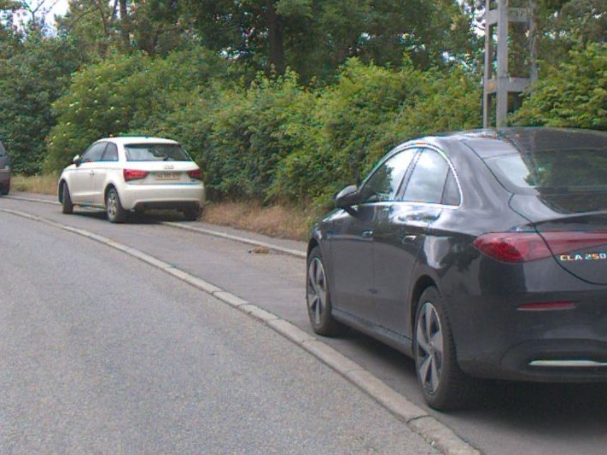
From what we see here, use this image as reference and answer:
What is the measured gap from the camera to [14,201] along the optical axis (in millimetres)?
30751

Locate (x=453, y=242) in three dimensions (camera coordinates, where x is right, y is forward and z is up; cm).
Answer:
(80, 746, -7)

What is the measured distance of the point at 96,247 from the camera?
62.6 feet

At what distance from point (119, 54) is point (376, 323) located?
28829 millimetres

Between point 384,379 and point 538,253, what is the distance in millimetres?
1967

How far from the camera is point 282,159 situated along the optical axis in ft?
70.7

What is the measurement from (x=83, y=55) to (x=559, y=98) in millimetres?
26561

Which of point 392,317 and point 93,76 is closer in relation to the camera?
point 392,317

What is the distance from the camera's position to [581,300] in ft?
22.3

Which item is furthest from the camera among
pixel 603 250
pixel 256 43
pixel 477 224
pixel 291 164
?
pixel 256 43

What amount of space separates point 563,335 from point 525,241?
513mm

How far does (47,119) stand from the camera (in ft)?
122

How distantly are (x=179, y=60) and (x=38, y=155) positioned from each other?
200 inches

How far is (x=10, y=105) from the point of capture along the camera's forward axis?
37209 mm

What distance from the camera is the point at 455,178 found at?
788cm

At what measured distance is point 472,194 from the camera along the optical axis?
295 inches

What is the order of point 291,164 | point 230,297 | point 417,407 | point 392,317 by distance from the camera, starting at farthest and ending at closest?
1. point 291,164
2. point 230,297
3. point 392,317
4. point 417,407

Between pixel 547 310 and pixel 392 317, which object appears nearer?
pixel 547 310

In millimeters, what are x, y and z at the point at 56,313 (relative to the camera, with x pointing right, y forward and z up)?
(-2123, 11822, -711)

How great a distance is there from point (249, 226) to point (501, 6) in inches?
372

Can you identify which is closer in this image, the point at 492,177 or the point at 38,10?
the point at 492,177

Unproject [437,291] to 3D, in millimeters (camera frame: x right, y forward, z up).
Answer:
(741, 7756, -333)

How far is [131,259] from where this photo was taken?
17.0 metres
